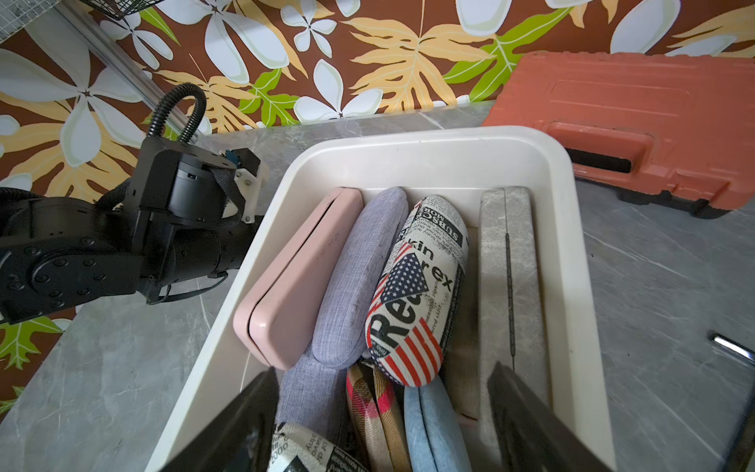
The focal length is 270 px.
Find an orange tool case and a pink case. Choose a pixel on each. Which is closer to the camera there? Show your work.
Orange tool case: pixel (651, 120), depth ~ 29.9 cm
Pink case: pixel (276, 312), depth ~ 17.9 cm
Depths: 17.9 < 29.9
Answer: pink case
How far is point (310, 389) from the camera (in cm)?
21.6
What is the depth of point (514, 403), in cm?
8.3
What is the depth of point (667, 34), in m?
0.366
